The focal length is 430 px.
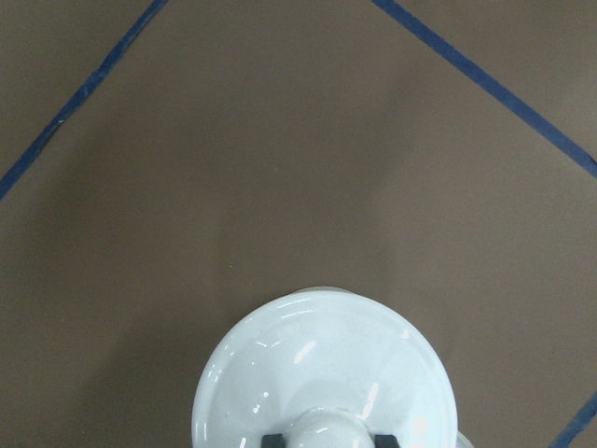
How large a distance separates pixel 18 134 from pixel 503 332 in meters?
0.354

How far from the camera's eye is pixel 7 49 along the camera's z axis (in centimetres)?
30.7

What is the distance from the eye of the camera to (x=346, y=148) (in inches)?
11.42

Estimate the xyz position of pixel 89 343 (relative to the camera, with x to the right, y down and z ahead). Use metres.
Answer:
(-0.142, 0.079, 0.292)

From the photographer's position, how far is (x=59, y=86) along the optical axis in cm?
30.3

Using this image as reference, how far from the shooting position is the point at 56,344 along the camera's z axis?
0.293 metres

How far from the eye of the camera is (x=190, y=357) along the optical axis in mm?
288

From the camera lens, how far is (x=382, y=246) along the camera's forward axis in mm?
286

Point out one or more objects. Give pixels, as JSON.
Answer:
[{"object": "white round lid", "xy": [326, 372]}]

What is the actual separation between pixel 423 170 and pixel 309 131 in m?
0.080

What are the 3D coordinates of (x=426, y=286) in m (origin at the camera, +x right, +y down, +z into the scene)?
(0.083, 0.039, 0.283)

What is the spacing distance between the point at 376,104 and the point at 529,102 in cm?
10.1

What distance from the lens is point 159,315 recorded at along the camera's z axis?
291mm

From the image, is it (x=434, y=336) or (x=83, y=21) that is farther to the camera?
(x=83, y=21)

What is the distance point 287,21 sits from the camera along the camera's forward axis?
298 millimetres

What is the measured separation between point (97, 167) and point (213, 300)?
12.1 cm
